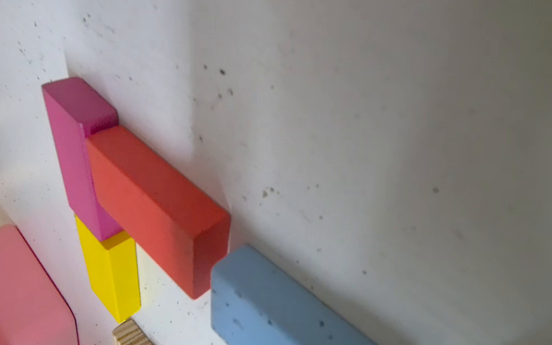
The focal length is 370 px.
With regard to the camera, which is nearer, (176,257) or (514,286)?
(514,286)

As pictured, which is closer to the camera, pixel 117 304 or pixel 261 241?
pixel 261 241

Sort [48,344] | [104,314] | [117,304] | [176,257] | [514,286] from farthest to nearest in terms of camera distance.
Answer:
1. [48,344]
2. [104,314]
3. [117,304]
4. [176,257]
5. [514,286]

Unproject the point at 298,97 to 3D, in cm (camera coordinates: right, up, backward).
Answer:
(0.5, 1.4, -8.3)

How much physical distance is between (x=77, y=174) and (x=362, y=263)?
12.2cm

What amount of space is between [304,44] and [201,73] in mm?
35

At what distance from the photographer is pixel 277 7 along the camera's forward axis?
0.260 ft

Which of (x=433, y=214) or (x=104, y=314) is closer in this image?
(x=433, y=214)

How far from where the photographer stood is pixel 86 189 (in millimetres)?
151

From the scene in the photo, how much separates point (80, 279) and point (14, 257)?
171mm

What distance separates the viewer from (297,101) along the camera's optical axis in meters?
0.084

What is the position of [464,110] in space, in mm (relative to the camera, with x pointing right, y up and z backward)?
(30, 9, -63)

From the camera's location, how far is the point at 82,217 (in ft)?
0.553

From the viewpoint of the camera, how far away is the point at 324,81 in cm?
7.8

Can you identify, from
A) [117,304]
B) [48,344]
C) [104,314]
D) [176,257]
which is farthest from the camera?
[48,344]

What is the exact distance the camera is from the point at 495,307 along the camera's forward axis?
69 millimetres

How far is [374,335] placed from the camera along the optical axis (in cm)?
9.1

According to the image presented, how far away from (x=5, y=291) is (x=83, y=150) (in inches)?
13.39

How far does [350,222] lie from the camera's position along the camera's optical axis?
8.5cm

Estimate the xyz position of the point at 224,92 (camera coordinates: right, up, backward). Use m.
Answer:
(-0.013, 0.018, -0.098)

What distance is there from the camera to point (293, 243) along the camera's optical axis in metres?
0.101

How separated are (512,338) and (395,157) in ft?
0.126

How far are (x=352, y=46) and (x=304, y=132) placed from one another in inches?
0.79
